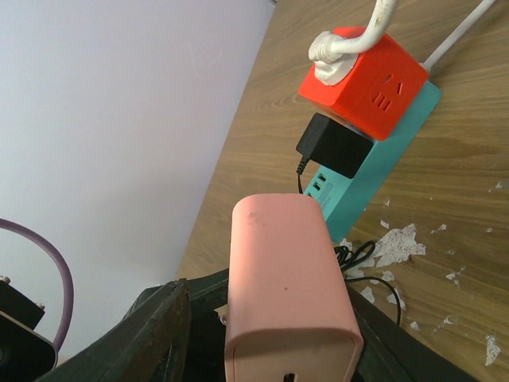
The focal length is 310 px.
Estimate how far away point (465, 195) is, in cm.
20.8
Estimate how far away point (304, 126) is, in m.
0.412
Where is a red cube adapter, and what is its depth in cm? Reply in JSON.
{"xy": [371, 99], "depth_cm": 21.9}
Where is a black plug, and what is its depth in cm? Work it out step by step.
Location: (328, 143)
Opposite edges: (299, 142), (356, 172)
Size in the image = √((356 - 299)² + (172 - 142)²) = 64 px
Actual size ≈ 5.3 cm
Depth = focal length · actual size / size in the image = 310 · 5.3 / 64 = 25.7 cm
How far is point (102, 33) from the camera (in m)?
0.580
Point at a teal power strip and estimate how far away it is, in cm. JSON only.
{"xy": [343, 198], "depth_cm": 26.6}
